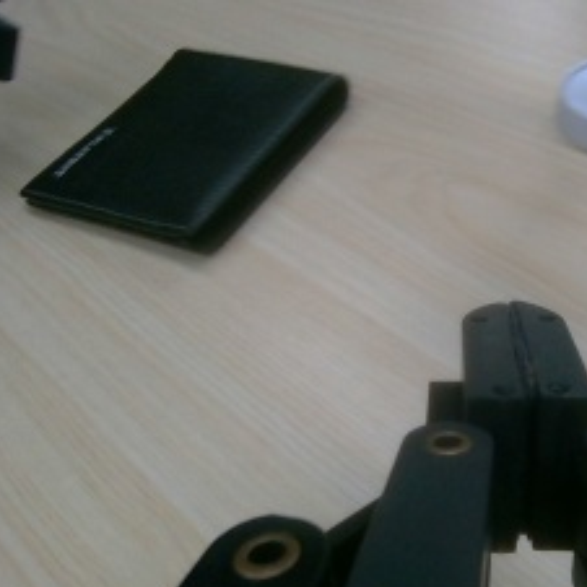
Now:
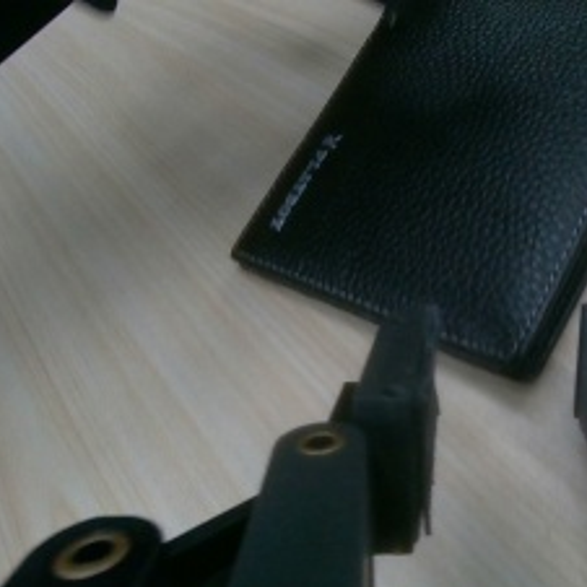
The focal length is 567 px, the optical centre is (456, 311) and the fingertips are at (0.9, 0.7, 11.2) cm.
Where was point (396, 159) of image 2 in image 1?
[147, 141]
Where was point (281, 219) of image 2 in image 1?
[62, 171]
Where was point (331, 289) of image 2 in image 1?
[87, 205]
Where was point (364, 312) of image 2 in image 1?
[110, 219]
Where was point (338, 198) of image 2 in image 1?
[105, 160]
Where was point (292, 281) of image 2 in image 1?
[61, 205]
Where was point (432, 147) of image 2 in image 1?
[171, 136]
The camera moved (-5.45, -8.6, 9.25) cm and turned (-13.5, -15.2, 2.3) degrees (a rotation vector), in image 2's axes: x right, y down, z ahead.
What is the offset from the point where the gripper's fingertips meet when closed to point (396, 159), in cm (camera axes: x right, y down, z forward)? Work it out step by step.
Match in image 1: (147, 141)
Lens distortion: small
With the camera's turn undone = (147, 141) rotated by (13.5, 15.2, -2.3) degrees = (293, 19)
Disparity in y = 19 - 159 = -140 px
Pixels from centre = 19 - 311 = -292 px
Depth = (focal length * move down - pixels from centre * move ahead) / disparity = (567 * (-8.6) - (-292) * 9.25) / (-140) = (-4876.2 - (-2701)) / (-140) = -2175.2 / (-140) = 15.5 cm
Right of the camera = (x - centre x) * depth / focal length = (396 - 456) * 15.5 / 567 = -1.6 cm
Down from the camera = (y - centre y) * depth / focal length = (159 - 311) * 15.5 / 567 = -4.2 cm
Offset = (right, down, depth) - fingertips = (-1.6, -4.2, 15.5) - (0.9, 0.7, 11.2) = (-2.5, -4.9, 4.3) cm
Would closing now pinch that exact spot? no
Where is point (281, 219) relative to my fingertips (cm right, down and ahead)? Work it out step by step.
Match in image 1: (62, 171)
Lens distortion: small
With the camera's turn undone = (62, 171) rotated by (13.5, 15.2, -2.3) degrees = (226, 61)
Disparity in y = 61 - 219 = -158 px
Pixels from centre = 61 - 311 = -250 px
Depth = (focal length * move down - pixels from centre * move ahead) / disparity = (567 * (-8.6) - (-250) * 9.25) / (-158) = (-4876.2 - (-2312.5)) / (-158) = -2563.7 / (-158) = 16.2 cm
Right of the camera = (x - centre x) * depth / focal length = (281 - 456) * 16.2 / 567 = -5.0 cm
Down from the camera = (y - centre y) * depth / focal length = (219 - 311) * 16.2 / 567 = -2.6 cm
Offset = (right, down, depth) - fingertips = (-5.0, -2.6, 16.2) - (0.9, 0.7, 11.2) = (-5.9, -3.3, 5.0) cm
Would closing now pinch that exact spot? no
